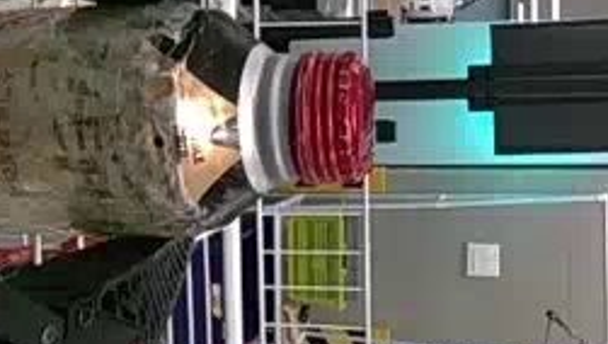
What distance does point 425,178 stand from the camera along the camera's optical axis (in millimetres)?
1995

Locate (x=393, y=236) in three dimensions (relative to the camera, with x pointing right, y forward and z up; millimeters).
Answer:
(350, 2018, -245)

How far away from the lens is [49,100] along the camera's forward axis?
0.463ft

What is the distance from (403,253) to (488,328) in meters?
0.42

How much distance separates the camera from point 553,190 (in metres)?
1.85

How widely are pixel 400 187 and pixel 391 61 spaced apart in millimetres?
508

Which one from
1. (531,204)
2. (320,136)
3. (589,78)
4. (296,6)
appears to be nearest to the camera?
(320,136)

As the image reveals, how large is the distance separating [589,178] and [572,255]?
0.952 feet

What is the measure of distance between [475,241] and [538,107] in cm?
84.3

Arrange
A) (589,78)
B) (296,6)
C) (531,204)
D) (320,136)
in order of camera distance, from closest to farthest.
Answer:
(320,136) → (589,78) → (531,204) → (296,6)

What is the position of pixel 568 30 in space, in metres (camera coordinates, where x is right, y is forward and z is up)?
(0.652, 1.191, 0.349)

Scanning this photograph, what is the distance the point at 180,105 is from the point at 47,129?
0.04m

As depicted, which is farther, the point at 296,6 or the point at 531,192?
the point at 296,6

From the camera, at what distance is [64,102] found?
140 millimetres

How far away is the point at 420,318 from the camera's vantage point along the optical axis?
6.611ft

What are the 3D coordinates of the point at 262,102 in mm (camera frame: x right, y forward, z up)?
(-10, 140, 18)

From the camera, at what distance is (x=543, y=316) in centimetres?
186.1

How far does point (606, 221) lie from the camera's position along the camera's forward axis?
1.76 m

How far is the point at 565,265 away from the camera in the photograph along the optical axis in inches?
71.39

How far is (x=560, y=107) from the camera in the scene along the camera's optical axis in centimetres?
117.0

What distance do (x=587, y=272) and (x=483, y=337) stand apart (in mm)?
456

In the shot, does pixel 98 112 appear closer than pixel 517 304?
Yes
